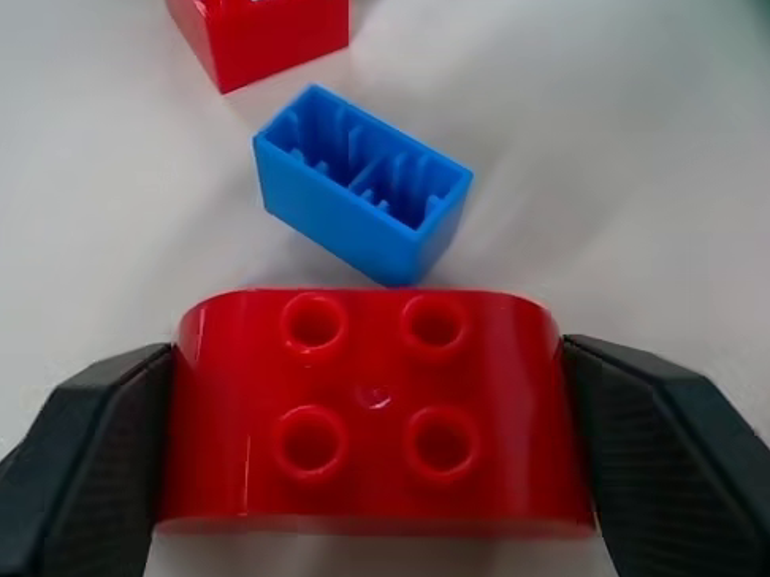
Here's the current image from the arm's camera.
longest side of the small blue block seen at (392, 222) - 0.04 meters
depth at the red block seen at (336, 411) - 0.08 meters
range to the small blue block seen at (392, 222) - 0.10 meters
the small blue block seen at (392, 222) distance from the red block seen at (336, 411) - 0.03 meters
